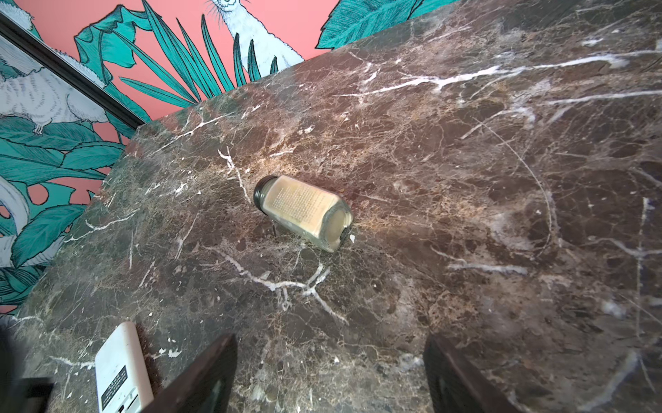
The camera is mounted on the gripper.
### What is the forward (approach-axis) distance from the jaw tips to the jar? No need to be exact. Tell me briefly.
0.12 m ahead.

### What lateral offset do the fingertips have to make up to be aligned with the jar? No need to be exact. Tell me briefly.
Best guess: 0.02 m left.

